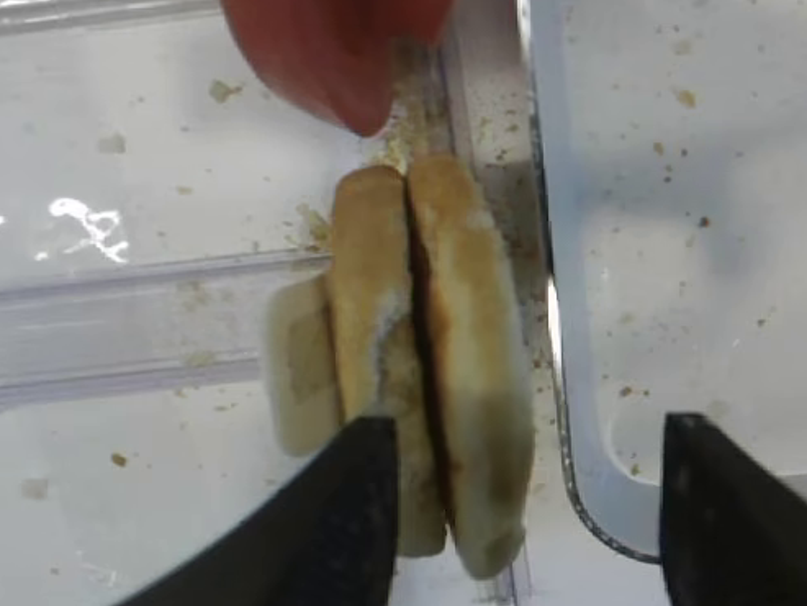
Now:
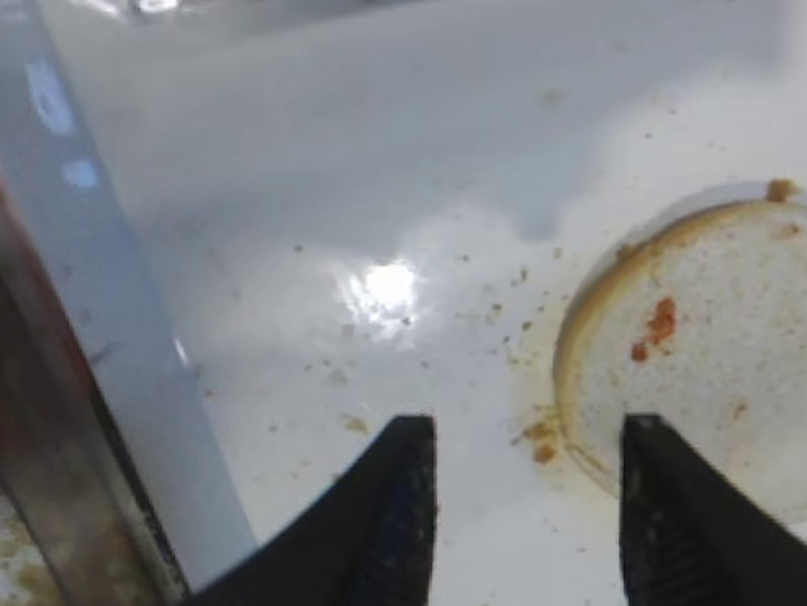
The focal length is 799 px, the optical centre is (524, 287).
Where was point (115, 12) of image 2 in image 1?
out of view
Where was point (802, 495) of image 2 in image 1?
out of view
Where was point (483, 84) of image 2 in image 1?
out of view
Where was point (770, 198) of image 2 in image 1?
out of view
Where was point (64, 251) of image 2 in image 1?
out of view
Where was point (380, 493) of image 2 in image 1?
on the gripper
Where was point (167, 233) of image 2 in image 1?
out of view
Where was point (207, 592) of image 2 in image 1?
on the gripper
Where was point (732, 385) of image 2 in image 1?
out of view
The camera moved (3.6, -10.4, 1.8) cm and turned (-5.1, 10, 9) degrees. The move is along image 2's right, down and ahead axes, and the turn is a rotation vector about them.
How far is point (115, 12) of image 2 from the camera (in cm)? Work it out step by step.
In image 1: out of view, so can't triangulate
Estimated depth ≈ 15.1 cm
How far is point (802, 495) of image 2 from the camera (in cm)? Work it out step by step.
In image 1: out of view, so can't triangulate
Estimated depth ≈ 20.9 cm
